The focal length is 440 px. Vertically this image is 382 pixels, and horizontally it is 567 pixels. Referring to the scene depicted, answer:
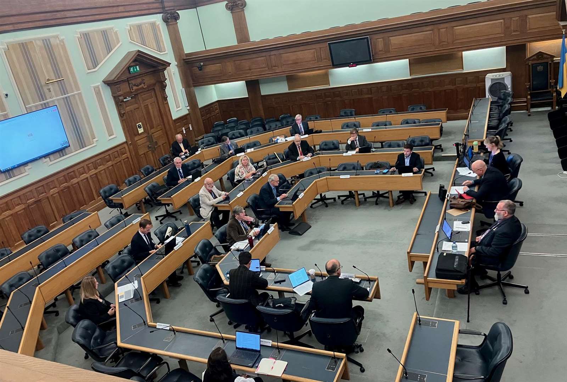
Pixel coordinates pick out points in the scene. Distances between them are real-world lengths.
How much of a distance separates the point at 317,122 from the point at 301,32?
3.79 meters

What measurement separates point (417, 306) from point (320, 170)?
4392 mm

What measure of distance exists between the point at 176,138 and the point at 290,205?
5.65 m

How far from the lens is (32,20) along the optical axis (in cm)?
1012

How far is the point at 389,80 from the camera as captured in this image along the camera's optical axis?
14211mm

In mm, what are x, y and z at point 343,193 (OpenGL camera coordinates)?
(1336, -59, -9820)

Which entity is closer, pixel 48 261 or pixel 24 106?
pixel 48 261

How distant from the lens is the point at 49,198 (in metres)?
10.3

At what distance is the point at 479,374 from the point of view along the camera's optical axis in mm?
3840

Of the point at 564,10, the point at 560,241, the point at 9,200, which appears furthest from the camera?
the point at 9,200

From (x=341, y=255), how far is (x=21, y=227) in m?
7.09

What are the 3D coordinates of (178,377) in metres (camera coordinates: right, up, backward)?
(-1.09, -1.95, -4.59)

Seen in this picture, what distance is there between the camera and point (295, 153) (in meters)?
10.4

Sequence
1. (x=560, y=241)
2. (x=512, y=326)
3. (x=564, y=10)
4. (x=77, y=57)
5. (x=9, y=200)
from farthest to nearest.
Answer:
(x=77, y=57) → (x=9, y=200) → (x=564, y=10) → (x=560, y=241) → (x=512, y=326)

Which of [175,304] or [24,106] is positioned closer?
[175,304]

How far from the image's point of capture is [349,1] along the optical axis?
14.2 meters

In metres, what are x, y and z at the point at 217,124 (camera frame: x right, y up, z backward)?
(-2.38, 2.41, -15.87)

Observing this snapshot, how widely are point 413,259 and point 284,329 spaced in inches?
77.5

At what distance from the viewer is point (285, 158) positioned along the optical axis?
10625 millimetres

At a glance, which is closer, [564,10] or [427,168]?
[564,10]

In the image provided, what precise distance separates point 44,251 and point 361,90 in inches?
422

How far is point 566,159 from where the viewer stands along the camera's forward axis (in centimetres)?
793

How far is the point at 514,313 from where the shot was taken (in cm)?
520
